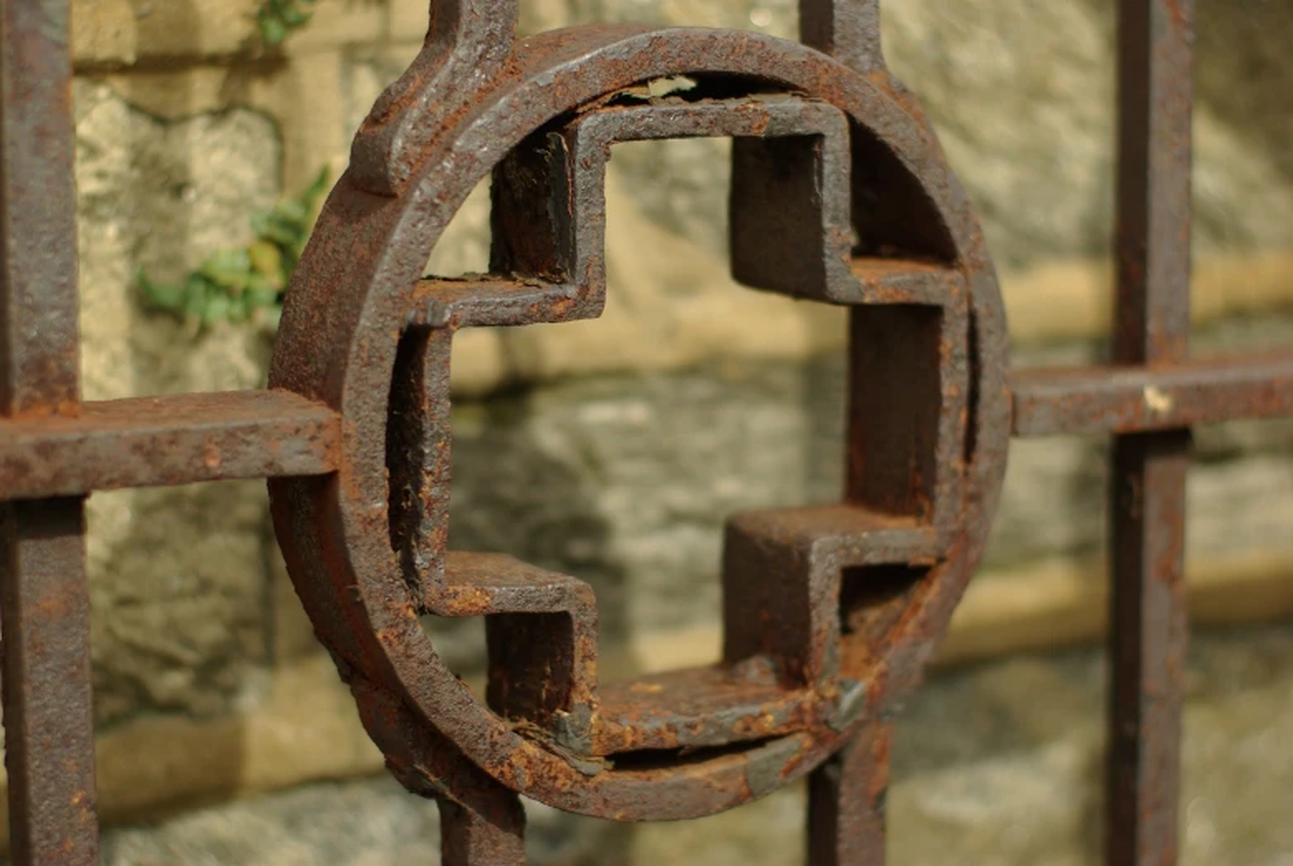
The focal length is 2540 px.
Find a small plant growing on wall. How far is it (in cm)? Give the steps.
Position in the image: (244, 269)
Opposite edges: (176, 317), (326, 191)
Span in pixels = sqrt((326 - 176)^2 + (317 - 191)^2) = 196 px
Actual span ≈ 6.8 cm
Distance = focal length * actual span / span in pixels = 2540 * 6.8 / 196 = 88.1 cm
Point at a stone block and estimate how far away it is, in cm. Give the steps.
Position in the image: (136, 351)
Opposite edges: (161, 123), (181, 709)
Span in pixels = sqrt((181 - 161)^2 + (709 - 123)^2) = 586 px
Actual span ≈ 20.5 cm
Distance = focal length * actual span / span in pixels = 2540 * 20.5 / 586 = 88.9 cm
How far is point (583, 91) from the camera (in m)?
0.714
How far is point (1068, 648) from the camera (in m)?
1.112
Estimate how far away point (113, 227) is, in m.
0.867
